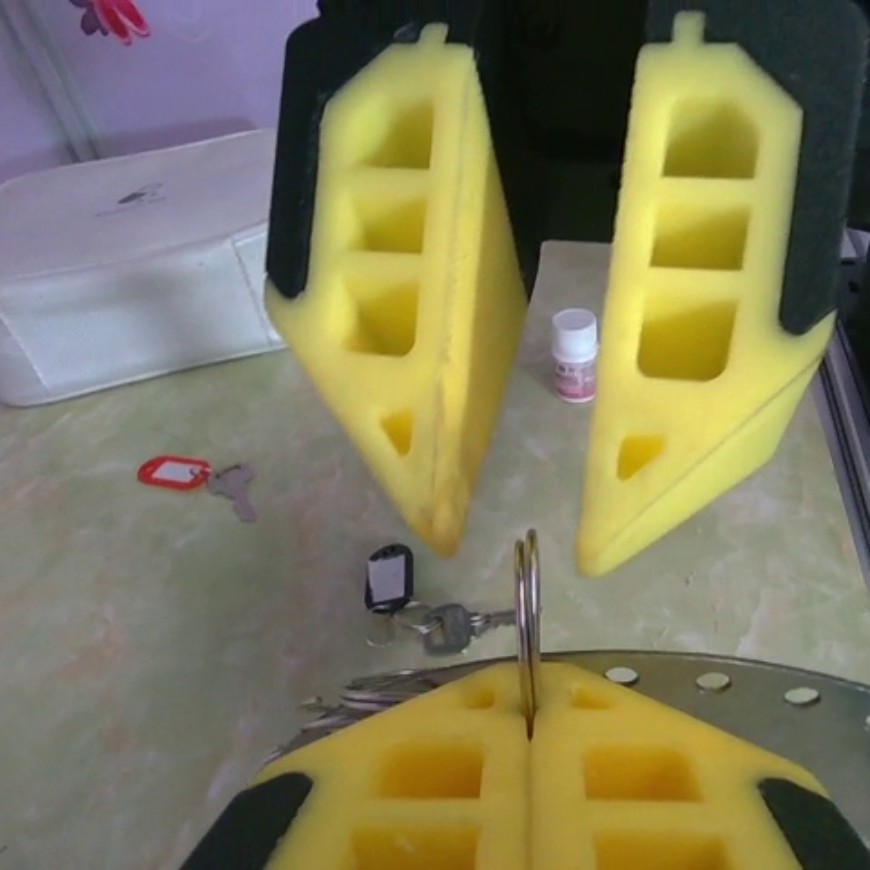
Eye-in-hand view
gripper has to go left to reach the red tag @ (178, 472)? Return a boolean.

true

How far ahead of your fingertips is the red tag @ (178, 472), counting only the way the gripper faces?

Roughly 28.2 centimeters.

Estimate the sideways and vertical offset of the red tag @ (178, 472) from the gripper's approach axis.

Left 21.0 centimeters and down 15.1 centimeters.

